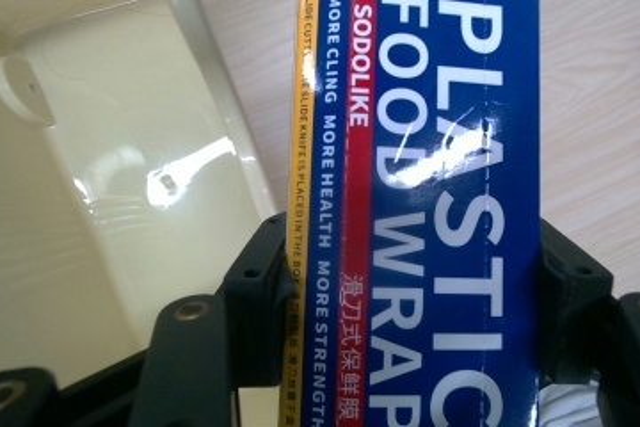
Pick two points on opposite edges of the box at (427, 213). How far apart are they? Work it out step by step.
Actual span: about 5.0 cm
Edge pixels: (310, 213), (539, 213)
Span in the image = 539 - 310 = 229 px
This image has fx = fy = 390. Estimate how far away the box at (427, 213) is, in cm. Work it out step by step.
Distance = focal length * actual span / span in the image = 390 * 5.0 / 229 = 8.5 cm
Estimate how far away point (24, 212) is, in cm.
24.6
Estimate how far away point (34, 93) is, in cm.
28.3
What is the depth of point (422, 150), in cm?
8.3
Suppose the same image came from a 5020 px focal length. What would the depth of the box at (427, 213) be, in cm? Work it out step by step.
Distance = focal length * actual span / span in the image = 5020 * 5.0 / 229 = 109.6 cm
